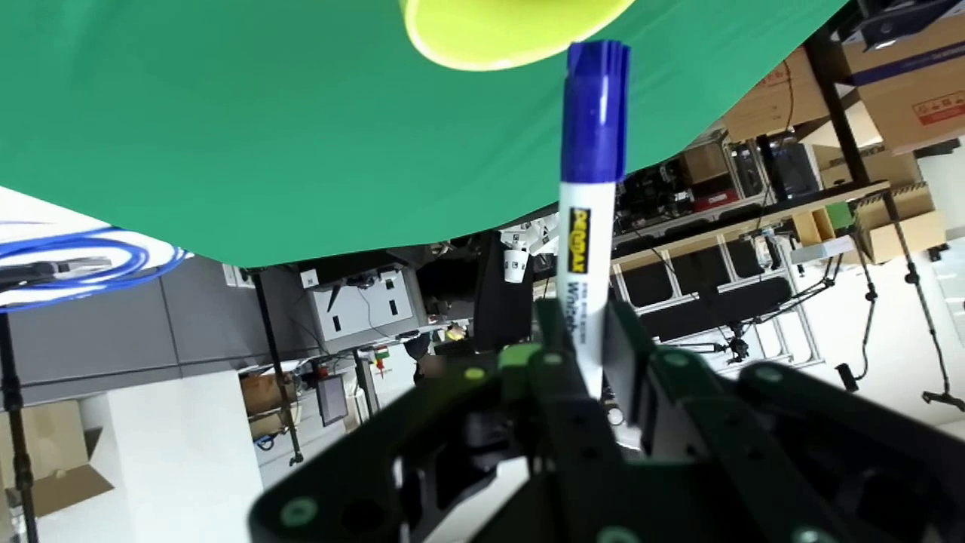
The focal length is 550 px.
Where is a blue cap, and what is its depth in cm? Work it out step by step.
Pixel: (598, 59)
Edge pixels: (592, 182), (597, 42)
Size in the image = √((597 − 592)² + (182 − 42)²) = 140 px
True size ≈ 3.6 cm
Depth = focal length × true size / size in the image = 550 × 3.6 / 140 = 14.1 cm
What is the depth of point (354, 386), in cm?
391.7
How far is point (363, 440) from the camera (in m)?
0.10
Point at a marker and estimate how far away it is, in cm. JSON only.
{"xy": [594, 91], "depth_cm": 14.4}
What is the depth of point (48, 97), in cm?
30.6
